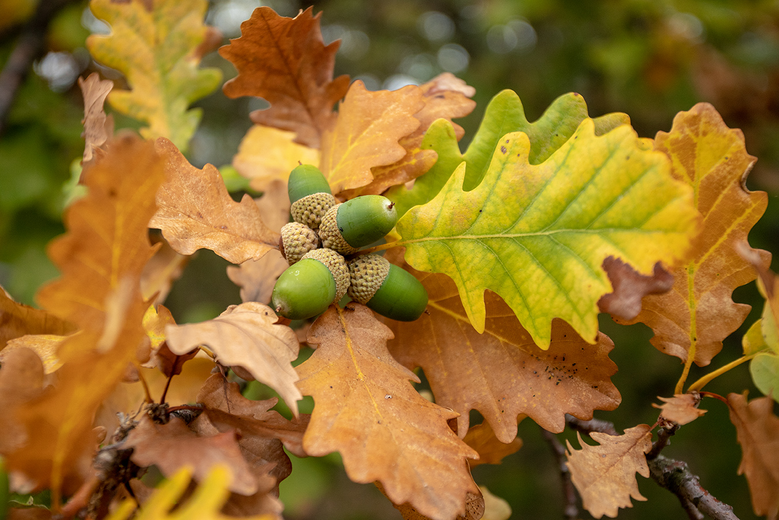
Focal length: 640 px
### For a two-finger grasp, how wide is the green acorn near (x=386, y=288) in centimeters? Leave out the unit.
1.6

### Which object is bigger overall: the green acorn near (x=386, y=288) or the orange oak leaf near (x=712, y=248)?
orange oak leaf

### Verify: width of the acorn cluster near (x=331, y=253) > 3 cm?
Yes

